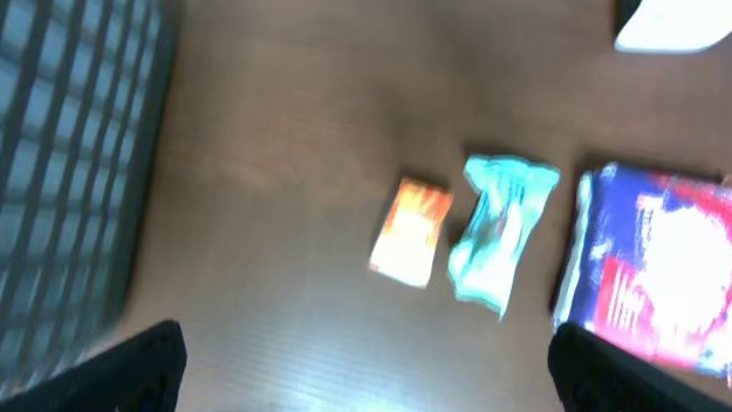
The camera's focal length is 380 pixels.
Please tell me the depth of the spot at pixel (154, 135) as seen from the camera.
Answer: roughly 13.6 inches
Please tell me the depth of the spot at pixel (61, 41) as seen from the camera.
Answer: roughly 8.6 inches
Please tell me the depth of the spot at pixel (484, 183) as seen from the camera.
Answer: roughly 12.0 inches
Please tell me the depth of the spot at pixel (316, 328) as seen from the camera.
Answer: roughly 13.0 inches
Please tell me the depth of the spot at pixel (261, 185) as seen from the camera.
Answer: roughly 13.7 inches
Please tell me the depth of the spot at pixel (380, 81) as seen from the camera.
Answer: roughly 14.0 inches
